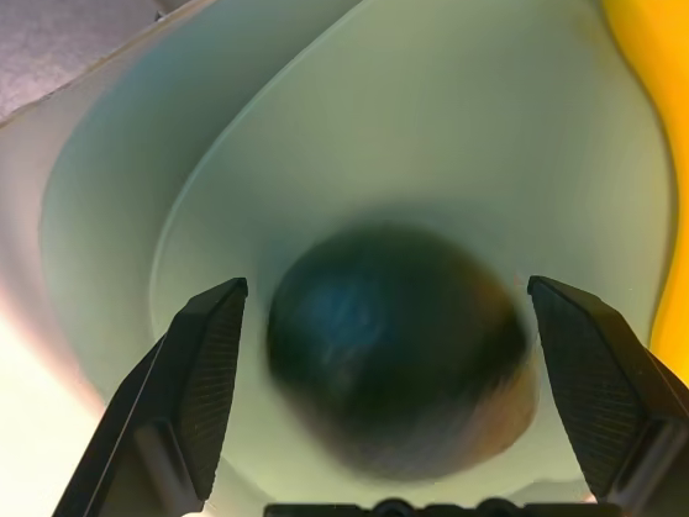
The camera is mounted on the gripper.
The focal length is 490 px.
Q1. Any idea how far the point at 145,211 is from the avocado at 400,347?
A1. 7.9 centimetres

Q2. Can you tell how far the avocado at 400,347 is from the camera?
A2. 12.3 centimetres

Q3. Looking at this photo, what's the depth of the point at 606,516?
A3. 6.1 centimetres

